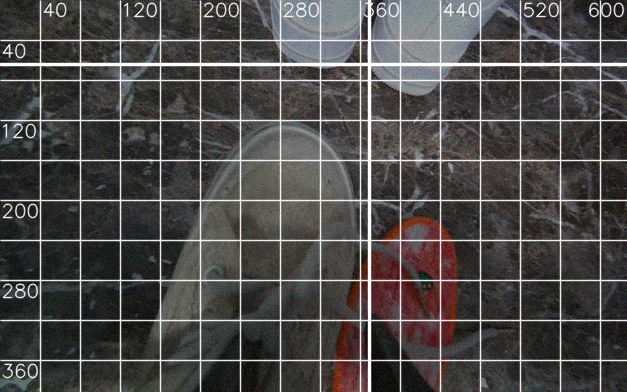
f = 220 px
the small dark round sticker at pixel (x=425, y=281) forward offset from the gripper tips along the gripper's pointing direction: 5.9cm
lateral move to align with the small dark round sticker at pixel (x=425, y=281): 8.4cm right
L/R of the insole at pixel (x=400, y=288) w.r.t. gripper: Right
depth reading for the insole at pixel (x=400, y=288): 15.9cm
